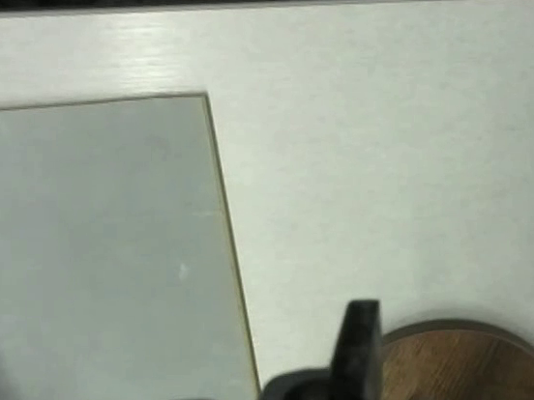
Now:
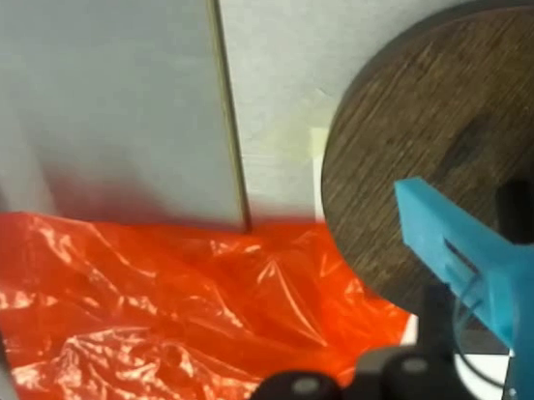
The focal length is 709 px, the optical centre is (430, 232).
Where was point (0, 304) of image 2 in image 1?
out of view
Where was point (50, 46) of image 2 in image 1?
[154, 382]
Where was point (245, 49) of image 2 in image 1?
[270, 370]
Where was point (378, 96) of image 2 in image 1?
hidden
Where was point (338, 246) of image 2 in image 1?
out of view
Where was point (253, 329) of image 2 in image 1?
out of view
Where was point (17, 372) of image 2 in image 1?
out of view
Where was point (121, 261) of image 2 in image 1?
out of view
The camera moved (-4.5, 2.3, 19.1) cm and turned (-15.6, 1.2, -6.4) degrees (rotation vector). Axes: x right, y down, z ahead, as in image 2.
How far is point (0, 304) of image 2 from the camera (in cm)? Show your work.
In image 1: out of view, so can't triangulate
Depth by eye ≈ 32.0 cm
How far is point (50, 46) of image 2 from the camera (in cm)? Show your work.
In image 1: (154, 382)
Lens distortion: small
With the camera's turn undone = (154, 382) rotated by (15.6, -1.2, 6.4) degrees = (137, 155)
Disparity in y = 155 - 46 = 109 px
Pixels from centre = 155 - 232 = -77 px
Depth = (focal length × move down - pixels from centre × move ahead) / disparity = (709 × 2.3 - (-77) × 19.1) / 109 = (1630.7 - (-1470.7)) / 109 = 3101.4 / 109 = 28.5 cm
